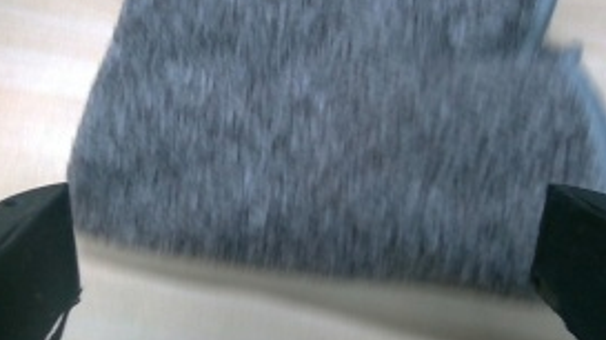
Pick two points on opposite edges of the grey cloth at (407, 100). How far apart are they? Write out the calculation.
True span ≈ 14.0 cm
Edge pixels: (85, 111), (593, 95)
Span in the image = sqrt((593 - 85)^2 + (111 - 95)^2) = 508 px
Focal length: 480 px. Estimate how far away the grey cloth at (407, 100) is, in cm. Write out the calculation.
Depth = focal length * true span / span in the image = 480 * 14.0 / 508 = 13.2 cm
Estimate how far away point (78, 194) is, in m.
0.140
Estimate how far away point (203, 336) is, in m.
0.131
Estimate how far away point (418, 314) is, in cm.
13.0
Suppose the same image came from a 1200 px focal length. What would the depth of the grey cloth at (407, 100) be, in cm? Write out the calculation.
Depth = focal length * true span / span in the image = 1200 * 14.0 / 508 = 33.1 cm
